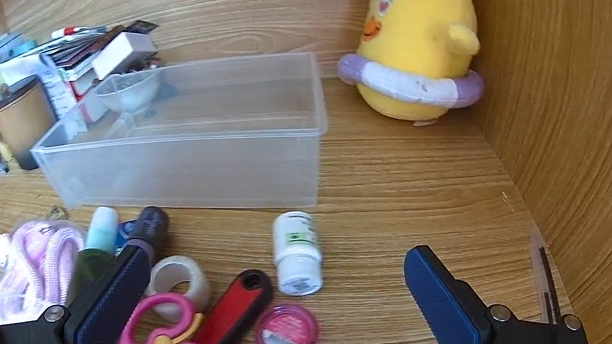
Pushing the pink round tin near (287, 332) to the yellow bunny-eared plush moves it, in depth from the camera, farther
Measured against the small white bottle, the yellow bunny-eared plush falls to the right in the image.
For the tape roll to get to the yellow bunny-eared plush, it must be dragged across the image to the right.
Sliding the small white bottle over to the yellow bunny-eared plush would move it in the image in this vertical direction: up.
To reach the yellow bunny-eared plush, the pink round tin near (287, 332) would have to move horizontally in the image, toward the right.
The vertical direction in the picture that takes the yellow bunny-eared plush to the tape roll is down.
